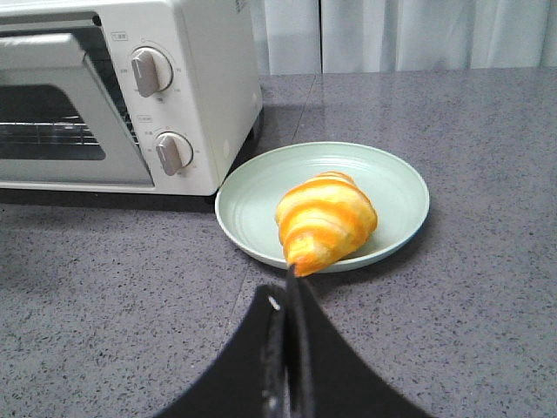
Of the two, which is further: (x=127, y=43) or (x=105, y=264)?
(x=105, y=264)

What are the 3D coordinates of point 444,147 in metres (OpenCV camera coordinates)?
(0.193, -0.059, 0.494)

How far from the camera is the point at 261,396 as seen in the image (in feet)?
0.216

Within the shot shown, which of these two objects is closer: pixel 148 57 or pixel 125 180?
pixel 148 57

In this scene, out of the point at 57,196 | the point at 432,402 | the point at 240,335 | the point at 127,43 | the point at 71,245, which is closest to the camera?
the point at 240,335

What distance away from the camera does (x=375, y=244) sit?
364 millimetres

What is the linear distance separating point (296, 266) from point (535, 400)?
0.162m

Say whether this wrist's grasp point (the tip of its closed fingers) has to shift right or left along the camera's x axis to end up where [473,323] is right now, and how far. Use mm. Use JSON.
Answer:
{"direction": "right", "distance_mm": 134}

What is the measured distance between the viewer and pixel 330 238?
12.12 inches

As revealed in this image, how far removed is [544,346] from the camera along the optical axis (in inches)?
11.04

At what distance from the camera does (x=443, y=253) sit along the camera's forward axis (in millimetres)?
357

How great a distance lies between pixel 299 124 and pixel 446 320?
344mm

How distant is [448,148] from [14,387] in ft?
1.519

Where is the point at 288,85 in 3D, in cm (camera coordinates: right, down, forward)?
(2.1, -18.4, 69.9)

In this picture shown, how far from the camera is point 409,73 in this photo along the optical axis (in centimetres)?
69.0

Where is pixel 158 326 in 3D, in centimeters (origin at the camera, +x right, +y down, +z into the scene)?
(-8.8, 9.6, 32.3)

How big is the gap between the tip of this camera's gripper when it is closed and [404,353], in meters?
0.201

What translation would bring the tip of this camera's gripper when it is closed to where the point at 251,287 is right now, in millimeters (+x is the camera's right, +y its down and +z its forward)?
(-23, 40, 230)

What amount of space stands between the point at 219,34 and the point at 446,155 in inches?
10.82

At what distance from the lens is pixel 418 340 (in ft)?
0.960

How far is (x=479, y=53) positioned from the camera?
66.9 centimetres

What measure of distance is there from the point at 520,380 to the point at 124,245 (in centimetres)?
33.2

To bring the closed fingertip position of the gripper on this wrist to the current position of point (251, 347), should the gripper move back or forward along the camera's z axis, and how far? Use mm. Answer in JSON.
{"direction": "back", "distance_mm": 35}

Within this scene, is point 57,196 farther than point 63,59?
Yes

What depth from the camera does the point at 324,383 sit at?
2.72 inches

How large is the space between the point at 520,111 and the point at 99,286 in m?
0.524

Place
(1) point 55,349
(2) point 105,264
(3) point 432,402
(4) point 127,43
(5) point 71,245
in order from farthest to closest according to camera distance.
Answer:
1. (5) point 71,245
2. (2) point 105,264
3. (4) point 127,43
4. (1) point 55,349
5. (3) point 432,402
